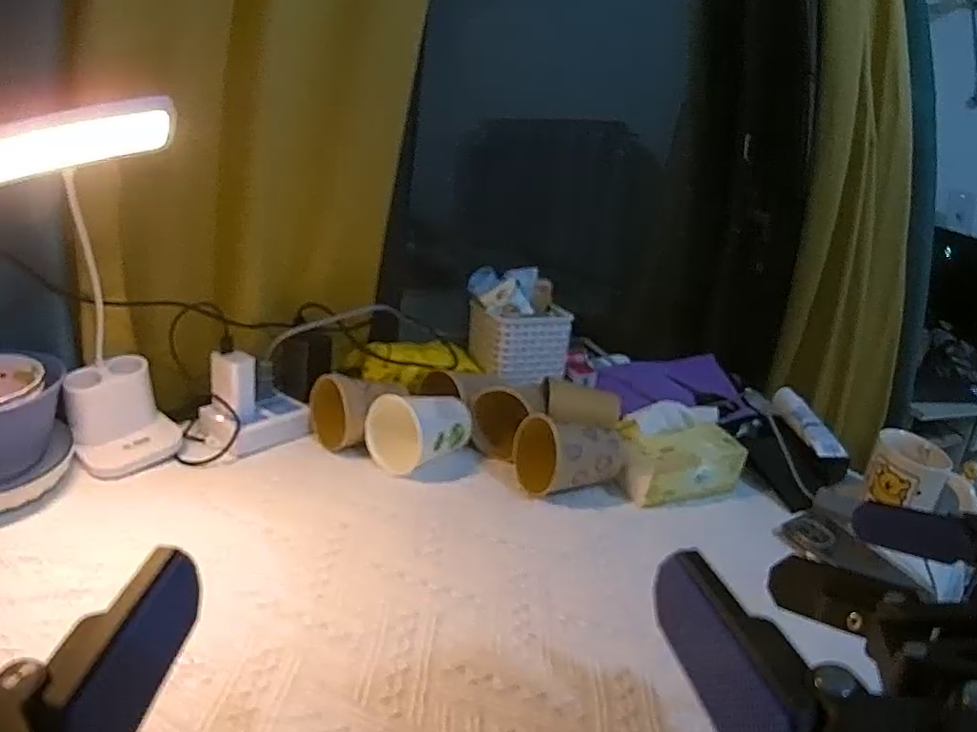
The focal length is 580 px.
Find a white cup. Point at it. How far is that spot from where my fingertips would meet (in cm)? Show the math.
Where the fingertips would meet: pixel (421, 548), depth ~ 13.1 cm
White cup: pixel (408, 431), depth ~ 52.1 cm
Ahead = object depth - fingertip depth = 52.1 - 13.1 = 39.0 cm
Right of the fingertips ~ -1.3 cm
Down from the fingertips ~ -0.3 cm
Distance = sqrt(ahead**2 + right**2 + down**2) = sqrt(39.0**2 + (-1.3)**2 + (-0.3)**2) = 39.0 cm
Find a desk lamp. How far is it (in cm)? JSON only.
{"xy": [122, 436], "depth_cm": 50.7}
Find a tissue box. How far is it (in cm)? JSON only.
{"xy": [699, 462], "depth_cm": 50.0}
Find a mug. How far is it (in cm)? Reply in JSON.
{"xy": [910, 470], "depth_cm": 42.8}
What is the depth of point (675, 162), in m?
1.14
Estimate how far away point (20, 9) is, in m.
0.32
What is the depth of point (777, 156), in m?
1.00
